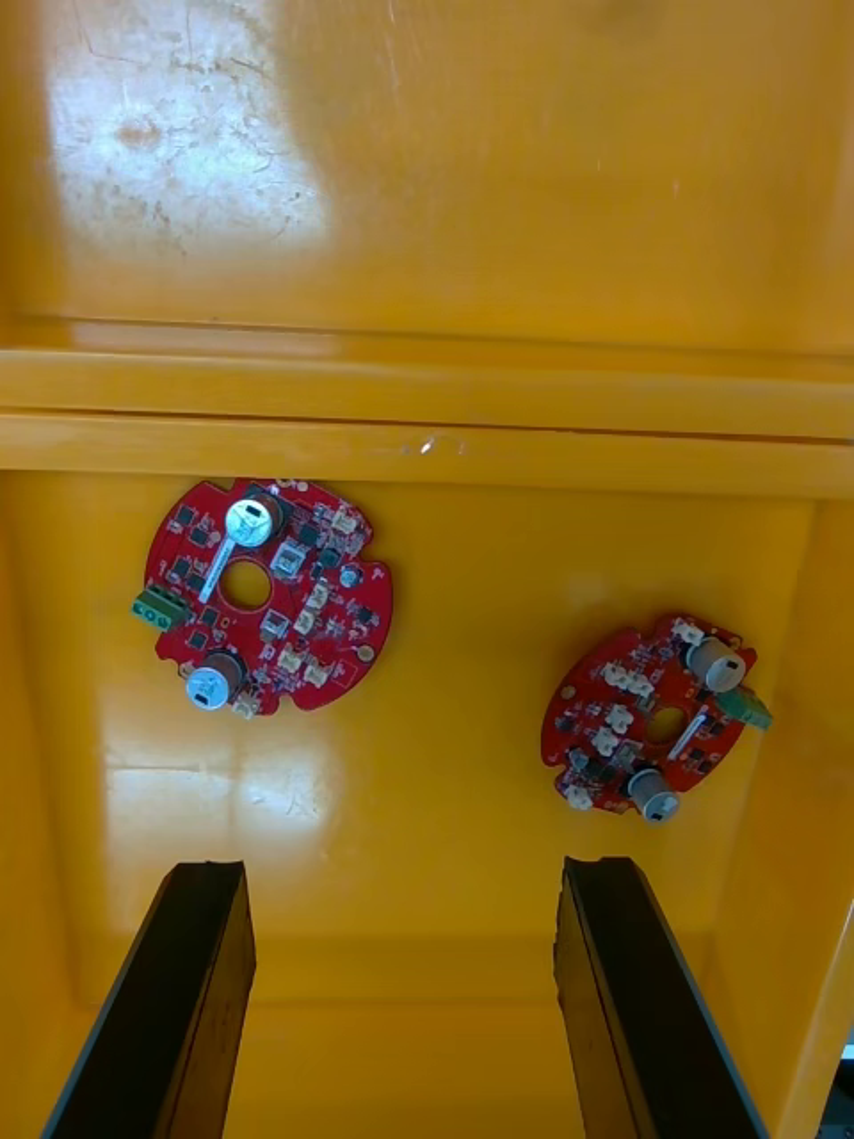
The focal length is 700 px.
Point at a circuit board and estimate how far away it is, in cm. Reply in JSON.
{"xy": [324, 618], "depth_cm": 25.4}
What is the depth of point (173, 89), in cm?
21.0
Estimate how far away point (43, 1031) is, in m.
0.30
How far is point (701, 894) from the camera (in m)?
0.32
